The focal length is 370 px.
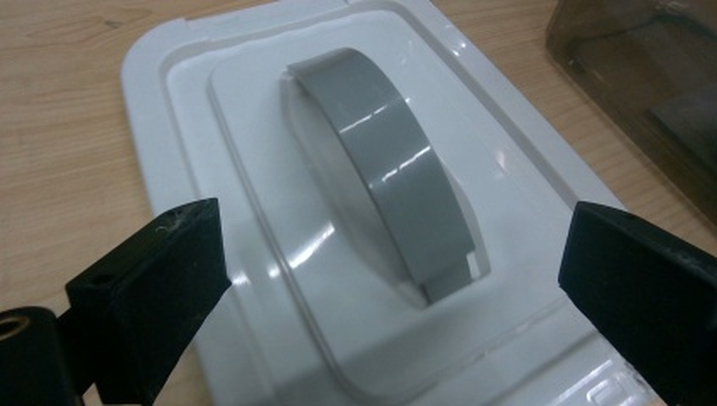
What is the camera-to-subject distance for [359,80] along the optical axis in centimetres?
12.6

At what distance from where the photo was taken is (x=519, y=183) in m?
0.167

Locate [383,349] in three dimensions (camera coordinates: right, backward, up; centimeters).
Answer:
(0.9, -13.0, -5.2)

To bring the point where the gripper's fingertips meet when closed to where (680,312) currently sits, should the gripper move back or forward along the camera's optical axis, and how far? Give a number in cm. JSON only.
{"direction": "back", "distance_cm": 5.2}

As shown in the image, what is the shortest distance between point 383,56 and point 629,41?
15.6 centimetres

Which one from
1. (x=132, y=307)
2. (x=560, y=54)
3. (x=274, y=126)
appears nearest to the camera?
(x=132, y=307)

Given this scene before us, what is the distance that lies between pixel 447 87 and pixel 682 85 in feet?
0.450

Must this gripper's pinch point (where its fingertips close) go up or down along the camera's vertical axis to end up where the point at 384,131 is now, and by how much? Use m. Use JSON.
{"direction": "up", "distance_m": 0.031}

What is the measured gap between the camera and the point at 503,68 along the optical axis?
0.205 meters

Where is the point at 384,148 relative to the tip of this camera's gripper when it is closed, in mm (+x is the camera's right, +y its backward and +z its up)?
(-1, -2, 25)

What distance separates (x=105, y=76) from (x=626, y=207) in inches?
10.16

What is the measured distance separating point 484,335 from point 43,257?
0.167 metres

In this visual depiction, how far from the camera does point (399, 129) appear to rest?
0.118 m

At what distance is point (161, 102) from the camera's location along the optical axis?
171 mm

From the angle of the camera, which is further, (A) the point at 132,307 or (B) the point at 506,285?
(B) the point at 506,285

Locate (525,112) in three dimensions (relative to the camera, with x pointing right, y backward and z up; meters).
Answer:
(0.081, -0.177, 0.044)

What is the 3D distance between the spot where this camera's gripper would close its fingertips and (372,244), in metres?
0.033

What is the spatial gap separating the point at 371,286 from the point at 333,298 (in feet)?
0.049

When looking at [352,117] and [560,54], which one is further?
[560,54]

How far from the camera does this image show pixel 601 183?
0.161 metres

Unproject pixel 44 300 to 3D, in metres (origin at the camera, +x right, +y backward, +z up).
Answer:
(-0.112, -0.130, -0.035)

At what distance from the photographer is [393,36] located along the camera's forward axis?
0.694ft

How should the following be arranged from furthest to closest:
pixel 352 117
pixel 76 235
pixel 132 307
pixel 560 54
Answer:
pixel 560 54, pixel 76 235, pixel 352 117, pixel 132 307

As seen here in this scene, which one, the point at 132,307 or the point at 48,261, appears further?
the point at 48,261

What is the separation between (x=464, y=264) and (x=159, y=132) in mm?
140

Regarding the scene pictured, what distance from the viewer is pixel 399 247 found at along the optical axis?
11.5cm

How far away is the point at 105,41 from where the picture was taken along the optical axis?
0.195 metres
